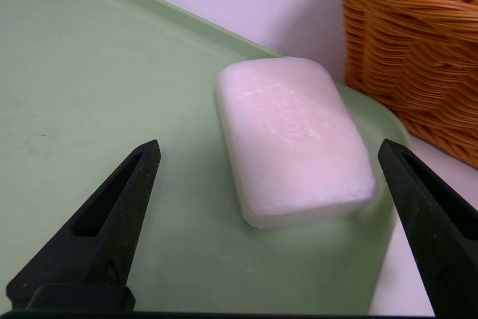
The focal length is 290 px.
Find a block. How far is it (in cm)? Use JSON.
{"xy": [290, 138], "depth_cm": 12.6}
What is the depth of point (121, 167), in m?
0.10
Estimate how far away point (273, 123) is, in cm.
12.9
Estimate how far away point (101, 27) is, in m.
0.19
